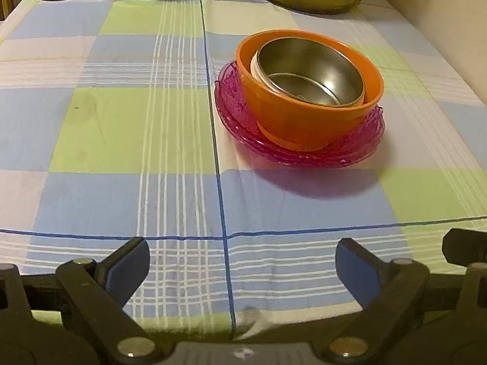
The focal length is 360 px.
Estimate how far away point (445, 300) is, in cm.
8.5
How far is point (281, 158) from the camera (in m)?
0.341
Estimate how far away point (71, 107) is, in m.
0.414
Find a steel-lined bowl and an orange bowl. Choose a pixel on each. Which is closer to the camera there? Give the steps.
Steel-lined bowl: pixel (305, 70), depth ≈ 40.1 cm
Orange bowl: pixel (296, 125), depth ≈ 32.1 cm
Comparison: 32.1 < 40.1
Closer to the camera: orange bowl
